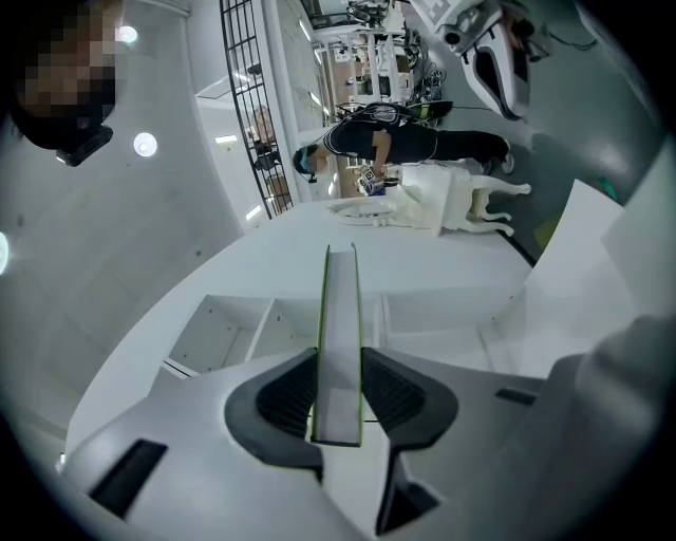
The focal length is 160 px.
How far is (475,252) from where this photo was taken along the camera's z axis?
839mm

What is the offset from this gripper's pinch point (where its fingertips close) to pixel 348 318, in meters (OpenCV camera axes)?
(0.000, -0.018, 0.004)

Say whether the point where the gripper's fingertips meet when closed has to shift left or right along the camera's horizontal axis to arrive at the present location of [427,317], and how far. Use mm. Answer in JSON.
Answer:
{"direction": "right", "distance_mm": 296}

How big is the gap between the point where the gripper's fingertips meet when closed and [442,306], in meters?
0.472

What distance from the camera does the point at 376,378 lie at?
80 millimetres

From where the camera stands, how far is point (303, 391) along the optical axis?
0.263ft

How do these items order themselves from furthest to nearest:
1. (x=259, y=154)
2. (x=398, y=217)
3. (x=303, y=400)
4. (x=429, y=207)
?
(x=259, y=154) → (x=398, y=217) → (x=429, y=207) → (x=303, y=400)

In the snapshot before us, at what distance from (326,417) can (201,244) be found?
559.8 centimetres

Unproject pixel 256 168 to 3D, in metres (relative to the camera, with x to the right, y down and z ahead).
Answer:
(-2.205, -2.766, 3.640)

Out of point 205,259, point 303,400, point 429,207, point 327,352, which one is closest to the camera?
point 303,400

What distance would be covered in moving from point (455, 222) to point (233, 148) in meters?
6.068

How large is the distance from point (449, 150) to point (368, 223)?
0.825 metres

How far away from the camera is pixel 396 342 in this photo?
1.794ft

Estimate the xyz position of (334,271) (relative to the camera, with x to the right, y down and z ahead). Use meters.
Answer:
(-0.003, 0.001, 0.133)

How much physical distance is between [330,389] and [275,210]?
4952 mm

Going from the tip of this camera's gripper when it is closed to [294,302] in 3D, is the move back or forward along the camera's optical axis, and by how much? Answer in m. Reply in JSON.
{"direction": "forward", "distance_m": 0.344}

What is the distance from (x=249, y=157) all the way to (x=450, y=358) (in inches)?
193.70

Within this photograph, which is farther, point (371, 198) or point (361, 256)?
point (371, 198)

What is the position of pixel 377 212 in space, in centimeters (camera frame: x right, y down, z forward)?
(33.9, -48.6, 128.8)

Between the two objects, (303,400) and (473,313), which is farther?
(473,313)

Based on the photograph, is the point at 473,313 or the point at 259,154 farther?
the point at 259,154

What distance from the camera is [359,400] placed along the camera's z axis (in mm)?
87

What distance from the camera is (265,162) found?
141.09 inches

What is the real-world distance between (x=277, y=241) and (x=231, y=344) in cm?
86.2

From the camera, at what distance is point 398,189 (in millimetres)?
1521

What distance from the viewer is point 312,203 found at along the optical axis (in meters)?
1.957

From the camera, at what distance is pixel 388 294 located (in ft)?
1.379
